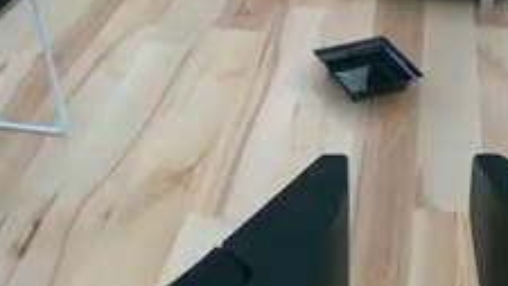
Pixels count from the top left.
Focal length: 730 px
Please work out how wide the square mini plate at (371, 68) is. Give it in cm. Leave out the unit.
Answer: 6
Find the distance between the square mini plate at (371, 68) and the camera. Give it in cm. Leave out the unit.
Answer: 55
